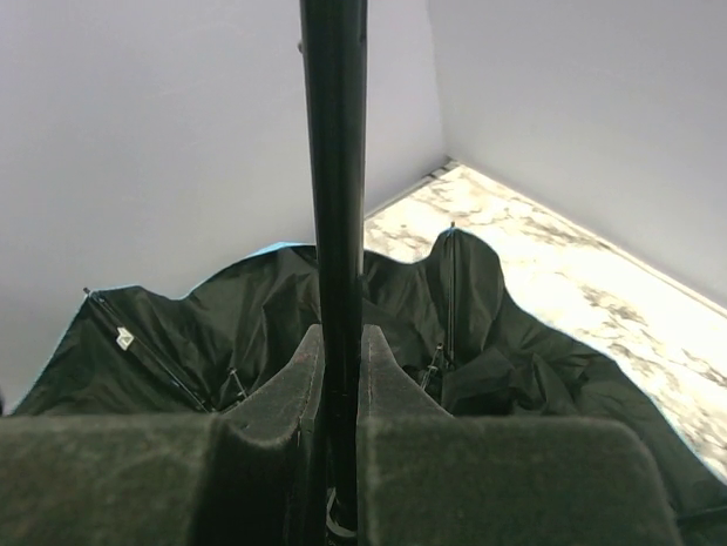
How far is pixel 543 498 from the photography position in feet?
0.098

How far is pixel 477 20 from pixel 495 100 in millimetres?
119

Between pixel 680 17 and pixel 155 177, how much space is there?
0.643m

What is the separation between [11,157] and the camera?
547 millimetres

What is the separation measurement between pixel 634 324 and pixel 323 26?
61.8cm

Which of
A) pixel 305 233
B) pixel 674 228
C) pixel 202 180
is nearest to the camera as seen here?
pixel 674 228

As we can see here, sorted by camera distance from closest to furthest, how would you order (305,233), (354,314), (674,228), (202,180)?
(354,314)
(674,228)
(202,180)
(305,233)

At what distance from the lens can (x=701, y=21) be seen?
42.3 cm

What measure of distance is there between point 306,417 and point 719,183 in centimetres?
58.1

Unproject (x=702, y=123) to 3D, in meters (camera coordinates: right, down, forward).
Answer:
(0.353, -0.155, 0.470)

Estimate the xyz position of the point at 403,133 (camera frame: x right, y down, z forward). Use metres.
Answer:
(0.074, -0.253, 0.836)

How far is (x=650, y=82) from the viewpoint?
495 mm

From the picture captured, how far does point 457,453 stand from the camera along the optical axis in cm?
3.2

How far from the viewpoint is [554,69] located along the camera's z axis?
0.595 m

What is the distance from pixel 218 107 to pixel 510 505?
692 mm

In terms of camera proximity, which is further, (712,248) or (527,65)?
(527,65)

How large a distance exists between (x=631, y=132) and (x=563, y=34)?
0.145m

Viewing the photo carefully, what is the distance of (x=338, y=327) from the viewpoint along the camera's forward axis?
0.100 meters

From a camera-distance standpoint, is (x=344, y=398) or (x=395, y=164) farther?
(x=395, y=164)

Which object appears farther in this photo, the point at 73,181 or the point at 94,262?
the point at 94,262

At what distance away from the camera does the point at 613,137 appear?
0.573 meters

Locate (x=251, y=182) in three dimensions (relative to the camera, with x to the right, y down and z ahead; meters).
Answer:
(-0.176, -0.142, 0.728)

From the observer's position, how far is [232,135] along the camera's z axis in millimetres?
674
